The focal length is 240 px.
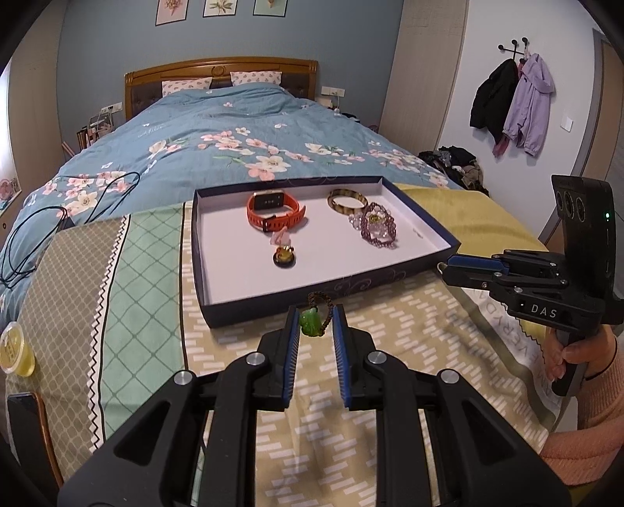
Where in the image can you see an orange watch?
[275, 213]

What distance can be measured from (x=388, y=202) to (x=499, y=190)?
1.562 m

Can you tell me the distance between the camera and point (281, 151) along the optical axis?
0.688 m

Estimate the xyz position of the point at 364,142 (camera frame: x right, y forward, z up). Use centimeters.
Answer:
(23.5, 102.8, 51.1)

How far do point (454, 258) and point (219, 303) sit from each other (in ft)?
0.651

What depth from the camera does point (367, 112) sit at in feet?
7.653

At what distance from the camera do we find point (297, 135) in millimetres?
964

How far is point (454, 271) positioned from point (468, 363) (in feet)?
0.307

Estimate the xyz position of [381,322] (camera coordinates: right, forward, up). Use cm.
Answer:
(6.1, 20.6, -6.4)

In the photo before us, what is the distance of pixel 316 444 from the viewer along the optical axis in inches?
4.74

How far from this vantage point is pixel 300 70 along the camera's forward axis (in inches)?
68.80

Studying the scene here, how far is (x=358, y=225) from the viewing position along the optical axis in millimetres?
308

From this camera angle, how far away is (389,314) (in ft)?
0.699

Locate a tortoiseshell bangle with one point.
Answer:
(347,201)

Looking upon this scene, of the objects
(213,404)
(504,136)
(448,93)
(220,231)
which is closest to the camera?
(213,404)

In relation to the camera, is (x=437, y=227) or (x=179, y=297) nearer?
(x=179, y=297)

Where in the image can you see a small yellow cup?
(14, 351)

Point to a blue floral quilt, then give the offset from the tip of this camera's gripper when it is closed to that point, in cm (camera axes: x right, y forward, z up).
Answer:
(234, 137), offset (-27.4, 59.3, 42.5)

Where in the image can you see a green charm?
(310, 322)

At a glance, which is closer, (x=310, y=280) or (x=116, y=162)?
(x=310, y=280)

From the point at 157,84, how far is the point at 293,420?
2.354m

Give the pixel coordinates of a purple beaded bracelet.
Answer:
(378, 228)

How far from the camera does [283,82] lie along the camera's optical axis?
68.44 inches
